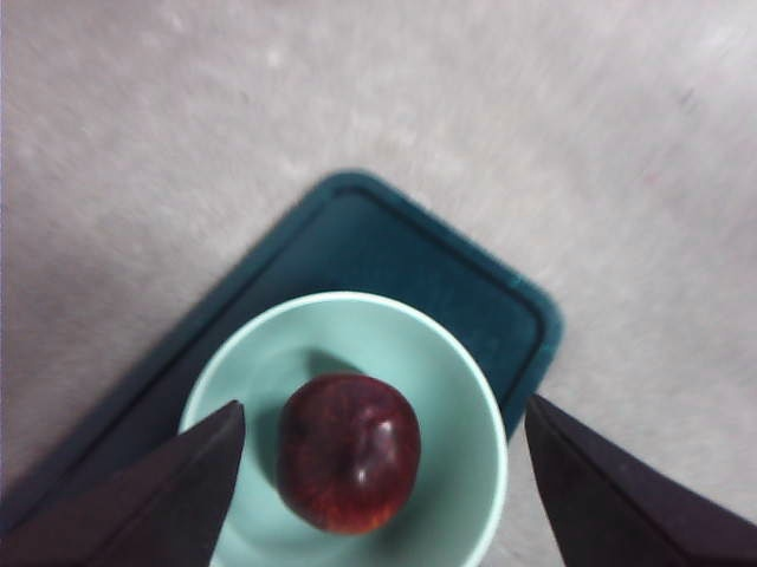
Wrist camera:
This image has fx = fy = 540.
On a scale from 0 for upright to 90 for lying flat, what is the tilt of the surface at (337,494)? ~48 deg
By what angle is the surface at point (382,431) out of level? ~20 deg
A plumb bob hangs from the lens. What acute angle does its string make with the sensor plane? ~63 deg
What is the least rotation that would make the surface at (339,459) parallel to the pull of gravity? ~72 deg
